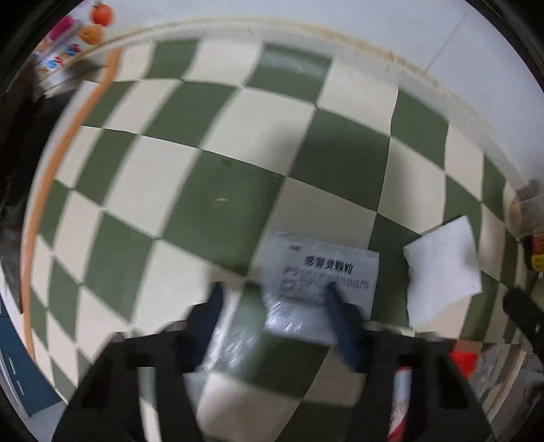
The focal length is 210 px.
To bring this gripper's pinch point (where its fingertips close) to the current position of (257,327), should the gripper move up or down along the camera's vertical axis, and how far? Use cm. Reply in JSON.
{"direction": "down", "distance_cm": 3.6}

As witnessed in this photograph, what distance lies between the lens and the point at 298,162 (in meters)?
0.166

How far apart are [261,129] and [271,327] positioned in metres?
0.165

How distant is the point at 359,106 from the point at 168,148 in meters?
0.198

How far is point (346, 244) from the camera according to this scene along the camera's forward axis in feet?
0.505

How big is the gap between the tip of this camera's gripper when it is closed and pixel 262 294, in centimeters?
2.1

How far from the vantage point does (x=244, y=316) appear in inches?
5.62

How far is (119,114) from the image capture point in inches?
7.06

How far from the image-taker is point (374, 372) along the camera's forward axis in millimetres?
54

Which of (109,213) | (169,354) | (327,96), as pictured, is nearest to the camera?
(169,354)

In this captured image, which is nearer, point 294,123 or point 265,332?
point 265,332

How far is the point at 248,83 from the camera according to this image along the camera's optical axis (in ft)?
0.603

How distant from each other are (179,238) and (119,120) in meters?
0.185

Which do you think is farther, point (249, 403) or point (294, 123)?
point (294, 123)

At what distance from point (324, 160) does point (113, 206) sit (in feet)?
0.659

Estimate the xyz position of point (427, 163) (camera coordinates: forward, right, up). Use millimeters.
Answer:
(170, 165, 72)

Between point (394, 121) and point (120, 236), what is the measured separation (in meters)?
0.300

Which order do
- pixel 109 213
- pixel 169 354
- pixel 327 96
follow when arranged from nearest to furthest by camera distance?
1. pixel 169 354
2. pixel 109 213
3. pixel 327 96

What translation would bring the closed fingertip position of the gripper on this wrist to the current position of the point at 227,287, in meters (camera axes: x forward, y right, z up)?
(0.016, -0.033, -0.007)

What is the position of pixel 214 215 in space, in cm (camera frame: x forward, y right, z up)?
(15.7, -4.6, 1.2)

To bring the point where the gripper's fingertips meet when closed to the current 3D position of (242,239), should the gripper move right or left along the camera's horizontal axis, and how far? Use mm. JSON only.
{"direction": "left", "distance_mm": 23}

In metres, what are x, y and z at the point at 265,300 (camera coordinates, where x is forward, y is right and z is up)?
(0.145, -0.006, -0.050)

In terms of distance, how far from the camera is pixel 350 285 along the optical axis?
147 mm

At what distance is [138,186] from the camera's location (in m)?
0.161

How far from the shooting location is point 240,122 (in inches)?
6.82

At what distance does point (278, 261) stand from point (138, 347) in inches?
4.32
